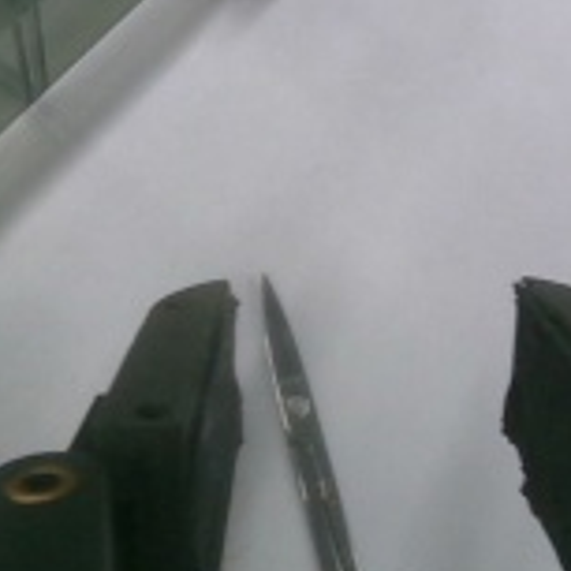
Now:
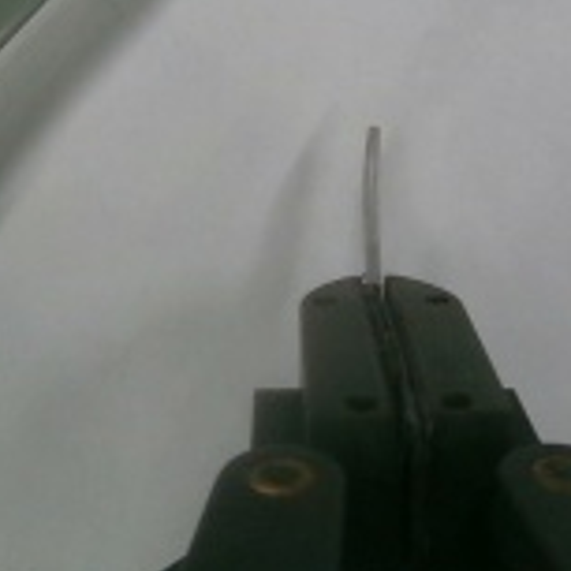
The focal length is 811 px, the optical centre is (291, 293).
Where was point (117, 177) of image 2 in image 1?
[52, 282]
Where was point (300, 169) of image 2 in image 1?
[210, 278]
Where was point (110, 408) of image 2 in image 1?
hidden
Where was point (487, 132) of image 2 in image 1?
[368, 248]
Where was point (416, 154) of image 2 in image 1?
[308, 266]
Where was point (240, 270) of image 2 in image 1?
hidden
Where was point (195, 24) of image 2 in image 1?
[123, 156]
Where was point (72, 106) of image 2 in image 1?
[15, 222]
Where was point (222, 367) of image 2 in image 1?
hidden
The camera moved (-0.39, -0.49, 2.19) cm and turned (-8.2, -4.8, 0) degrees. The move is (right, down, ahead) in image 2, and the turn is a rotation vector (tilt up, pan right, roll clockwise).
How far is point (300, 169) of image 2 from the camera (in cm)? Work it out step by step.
Match in image 1: (210, 278)
Lens distortion: small
Corrected for the turn = (210, 278) rotated by (8.2, 4.8, 0) degrees = (278, 161)
Disparity in x = 278 - 300 = -22 px
Pixels from centre = 278 - 291 = -13 px
Depth = (focal length · move right - pixels from centre · move ahead) / disparity = (811 · (-0.39) - (-13) · 2.19) / (-22) = (-316.29 - (-28.47)) / (-22) = -287.82 / (-22) = 13.1 cm
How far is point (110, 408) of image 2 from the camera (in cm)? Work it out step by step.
Match in image 1: hidden, so can't triangulate
Depth by eye ≈ 11.8 cm
